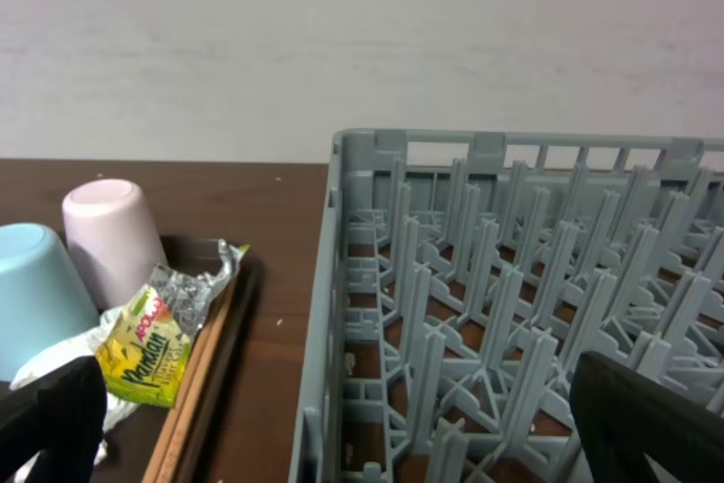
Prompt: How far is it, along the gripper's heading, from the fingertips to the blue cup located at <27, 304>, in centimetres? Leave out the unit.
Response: 16.2

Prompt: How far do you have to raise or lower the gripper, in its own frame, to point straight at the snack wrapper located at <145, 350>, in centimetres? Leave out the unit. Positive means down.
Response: 12.7

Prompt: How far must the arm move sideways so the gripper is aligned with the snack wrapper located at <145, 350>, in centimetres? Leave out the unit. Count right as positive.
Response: -12.6

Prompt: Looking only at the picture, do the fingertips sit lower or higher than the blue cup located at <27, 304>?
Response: lower

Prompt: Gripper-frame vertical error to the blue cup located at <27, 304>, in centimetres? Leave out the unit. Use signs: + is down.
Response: 9.0

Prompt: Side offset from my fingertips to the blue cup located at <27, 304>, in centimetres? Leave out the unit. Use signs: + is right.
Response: -19.2

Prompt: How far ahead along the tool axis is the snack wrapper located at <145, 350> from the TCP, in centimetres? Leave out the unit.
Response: 16.5

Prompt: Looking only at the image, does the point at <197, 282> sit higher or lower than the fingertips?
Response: higher

